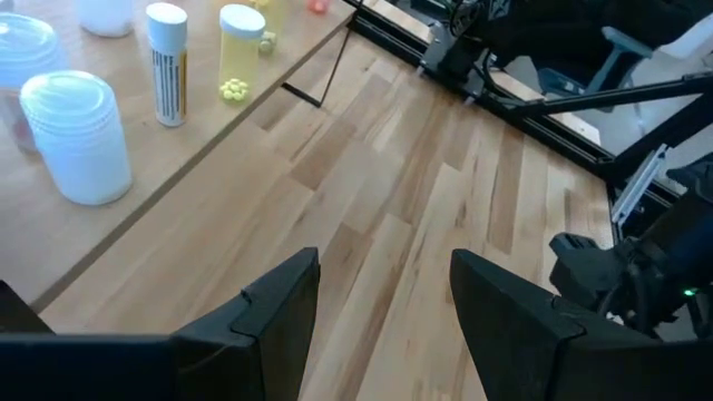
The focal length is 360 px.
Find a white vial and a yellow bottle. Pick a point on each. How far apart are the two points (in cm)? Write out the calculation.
White vial: at (167, 64), depth ≈ 19.4 cm
Yellow bottle: at (241, 50), depth ≈ 23.8 cm
Offset across the image ≈ 3.6 cm
Depth offset = 23.8 - 19.4 = 4.4 cm
Distance = sqrt(offset across the image^2 + depth offset^2) = sqrt(3.6^2 + 4.4^2) = 5.7 cm
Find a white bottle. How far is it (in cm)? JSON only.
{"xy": [76, 136], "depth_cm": 14.7}
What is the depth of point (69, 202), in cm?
18.2
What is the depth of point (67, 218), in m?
0.177
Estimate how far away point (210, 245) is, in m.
0.350
